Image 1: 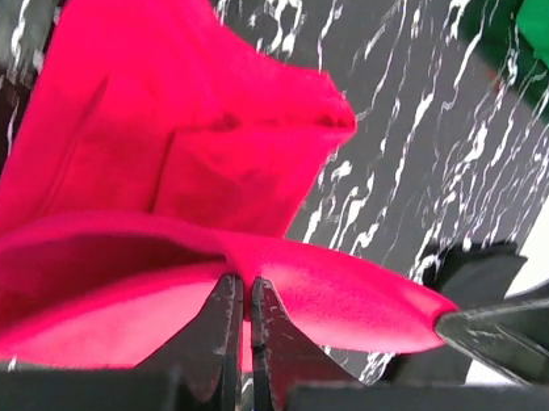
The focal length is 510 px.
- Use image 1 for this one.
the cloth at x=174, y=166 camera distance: 311 millimetres.
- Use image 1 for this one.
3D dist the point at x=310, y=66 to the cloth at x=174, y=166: 122 millimetres.
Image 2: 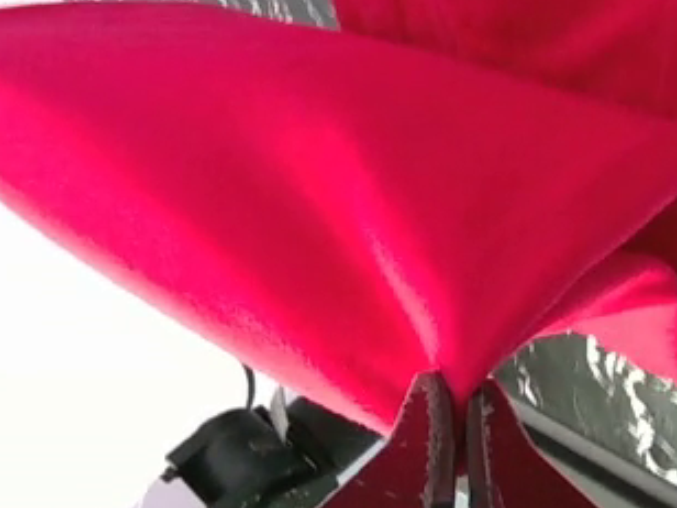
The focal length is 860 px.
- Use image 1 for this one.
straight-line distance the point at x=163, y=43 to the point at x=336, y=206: 216 millimetres.
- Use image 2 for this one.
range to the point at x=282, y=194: 185 millimetres.
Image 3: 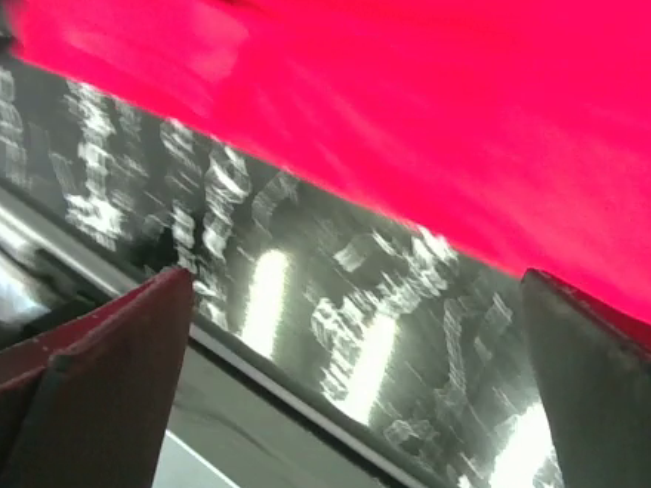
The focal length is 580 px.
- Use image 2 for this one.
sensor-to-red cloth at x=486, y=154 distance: 182 millimetres.
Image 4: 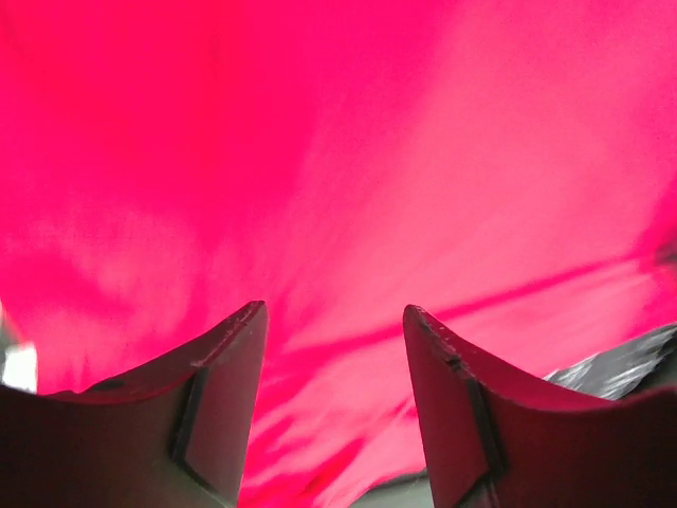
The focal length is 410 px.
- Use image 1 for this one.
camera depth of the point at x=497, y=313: 302 millimetres.
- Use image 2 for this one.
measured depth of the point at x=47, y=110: 221 millimetres.
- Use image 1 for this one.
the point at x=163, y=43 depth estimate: 279 millimetres.
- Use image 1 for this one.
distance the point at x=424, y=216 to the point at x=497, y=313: 246 millimetres.
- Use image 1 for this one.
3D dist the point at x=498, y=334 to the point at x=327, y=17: 229 millimetres.
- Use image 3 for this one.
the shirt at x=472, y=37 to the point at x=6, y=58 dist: 428 millimetres.
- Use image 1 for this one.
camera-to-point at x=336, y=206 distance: 440 millimetres.
